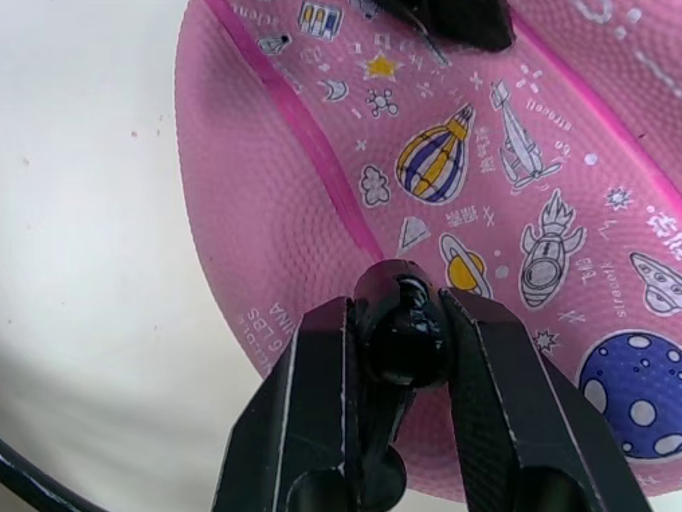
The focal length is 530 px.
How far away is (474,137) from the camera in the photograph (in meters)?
0.121

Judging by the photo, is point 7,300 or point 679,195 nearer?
point 679,195

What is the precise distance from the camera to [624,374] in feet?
0.335

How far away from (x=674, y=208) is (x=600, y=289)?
2.2 cm

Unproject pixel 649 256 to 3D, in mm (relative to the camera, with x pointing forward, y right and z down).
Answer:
(107, 64, 0)

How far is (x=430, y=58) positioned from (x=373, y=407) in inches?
3.16

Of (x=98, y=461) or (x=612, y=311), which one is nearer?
(x=612, y=311)

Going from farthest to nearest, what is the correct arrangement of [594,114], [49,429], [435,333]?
1. [49,429]
2. [594,114]
3. [435,333]

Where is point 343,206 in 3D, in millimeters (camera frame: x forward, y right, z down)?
(121, 0, -11)

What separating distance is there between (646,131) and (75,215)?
7.04 inches

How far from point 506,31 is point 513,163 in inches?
1.09

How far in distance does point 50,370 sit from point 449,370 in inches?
5.53

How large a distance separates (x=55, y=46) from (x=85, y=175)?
58mm

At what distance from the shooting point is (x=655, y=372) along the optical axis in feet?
0.331

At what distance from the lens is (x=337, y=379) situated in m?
0.072

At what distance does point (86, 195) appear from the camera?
194 millimetres

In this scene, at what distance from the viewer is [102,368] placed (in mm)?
175

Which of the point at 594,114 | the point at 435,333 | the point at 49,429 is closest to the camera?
the point at 435,333

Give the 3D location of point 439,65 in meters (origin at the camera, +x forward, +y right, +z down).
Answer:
(0.122, 0.023, -0.044)

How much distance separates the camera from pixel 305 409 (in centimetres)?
6.7

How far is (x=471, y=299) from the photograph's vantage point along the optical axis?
0.095m

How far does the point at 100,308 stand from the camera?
18.1cm

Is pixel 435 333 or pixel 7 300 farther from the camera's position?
pixel 7 300
